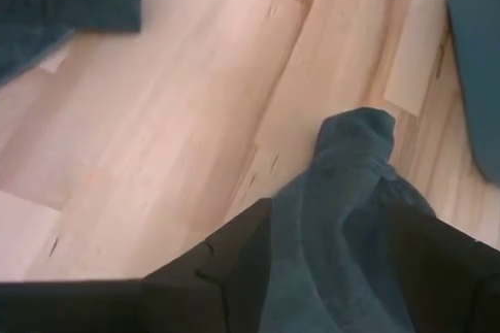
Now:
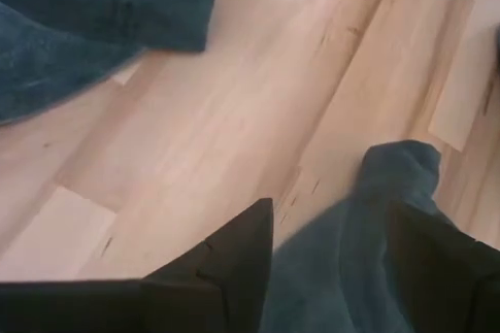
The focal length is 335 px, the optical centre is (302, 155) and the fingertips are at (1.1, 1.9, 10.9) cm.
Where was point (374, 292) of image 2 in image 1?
[337, 262]
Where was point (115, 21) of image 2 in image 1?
[30, 1]
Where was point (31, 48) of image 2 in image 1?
out of view
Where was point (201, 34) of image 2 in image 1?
[134, 12]
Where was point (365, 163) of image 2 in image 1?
[321, 135]
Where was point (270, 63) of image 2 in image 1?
[215, 39]
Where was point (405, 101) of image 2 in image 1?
[359, 69]
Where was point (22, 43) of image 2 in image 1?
out of view
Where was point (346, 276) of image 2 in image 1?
[309, 250]
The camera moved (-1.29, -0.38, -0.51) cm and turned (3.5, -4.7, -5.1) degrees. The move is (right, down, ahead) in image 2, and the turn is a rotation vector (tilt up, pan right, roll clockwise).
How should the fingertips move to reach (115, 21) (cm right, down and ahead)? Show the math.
In image 1: (30, 1)
Lens distortion: small, but the point shifts too little to triangulate reliably
Estimated depth ≈ 21.4 cm
Right of the camera ≈ -12.1 cm
Down from the camera ≈ -8.7 cm
From the fingertips = (right, down, depth) - fingertips = (-12.1, -8.7, 21.4) - (1.1, 1.9, 10.9) = (-13.2, -10.6, 10.5) cm
If I closed now, would that point be between the fingertips? no
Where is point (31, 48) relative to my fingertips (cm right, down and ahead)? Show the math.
In image 1: out of view, so can't triangulate
Estimated depth ≈ 20.8 cm
Right of the camera ≈ -17.1 cm
Down from the camera ≈ -6.7 cm
From the fingertips = (right, down, depth) - fingertips = (-17.1, -6.7, 20.8) - (1.1, 1.9, 10.9) = (-18.2, -8.6, 9.9) cm
If I closed now, would that point be between the fingertips? no
